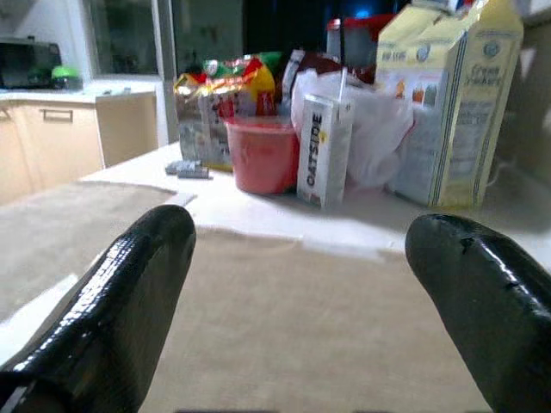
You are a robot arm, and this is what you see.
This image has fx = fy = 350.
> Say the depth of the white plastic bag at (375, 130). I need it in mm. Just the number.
365
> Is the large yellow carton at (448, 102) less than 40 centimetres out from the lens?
yep
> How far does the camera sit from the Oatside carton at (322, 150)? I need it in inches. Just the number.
14.2
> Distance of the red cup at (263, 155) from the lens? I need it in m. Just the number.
0.404
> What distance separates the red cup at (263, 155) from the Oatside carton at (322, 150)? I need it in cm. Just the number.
7.6
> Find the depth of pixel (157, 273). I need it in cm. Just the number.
7.5
